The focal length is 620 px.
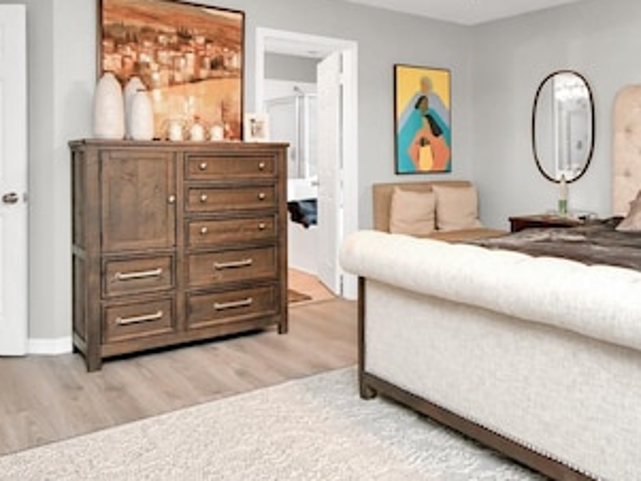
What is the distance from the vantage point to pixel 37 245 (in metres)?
3.96

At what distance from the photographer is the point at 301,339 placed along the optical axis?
13.4ft

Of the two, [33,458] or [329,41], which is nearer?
[33,458]

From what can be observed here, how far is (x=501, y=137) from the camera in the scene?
522cm

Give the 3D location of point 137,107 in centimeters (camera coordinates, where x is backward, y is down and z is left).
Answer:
(-375, -79, 104)

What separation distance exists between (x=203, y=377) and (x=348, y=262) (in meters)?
1.11

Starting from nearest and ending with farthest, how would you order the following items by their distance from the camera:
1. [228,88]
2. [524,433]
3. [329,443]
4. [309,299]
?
[524,433] → [329,443] → [228,88] → [309,299]

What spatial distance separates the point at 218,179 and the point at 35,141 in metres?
1.06

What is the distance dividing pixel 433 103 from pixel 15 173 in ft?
10.3

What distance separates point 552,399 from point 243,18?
3.28 metres

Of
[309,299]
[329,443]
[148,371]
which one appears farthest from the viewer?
[309,299]

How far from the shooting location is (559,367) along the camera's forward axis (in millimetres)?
1969

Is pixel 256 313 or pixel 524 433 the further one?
pixel 256 313

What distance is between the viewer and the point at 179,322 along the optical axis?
390 centimetres

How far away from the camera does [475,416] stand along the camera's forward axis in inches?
92.5

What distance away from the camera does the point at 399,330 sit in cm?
272

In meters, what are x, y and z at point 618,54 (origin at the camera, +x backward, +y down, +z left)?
(-4.12, -1.34, -2.15)

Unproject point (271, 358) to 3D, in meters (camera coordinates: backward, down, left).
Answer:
(-3.72, 0.65, 0.25)

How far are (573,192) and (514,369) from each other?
292 centimetres

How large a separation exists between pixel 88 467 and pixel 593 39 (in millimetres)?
4061

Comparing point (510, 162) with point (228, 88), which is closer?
point (228, 88)

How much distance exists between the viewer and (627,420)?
177cm

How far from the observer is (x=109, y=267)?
3674 millimetres
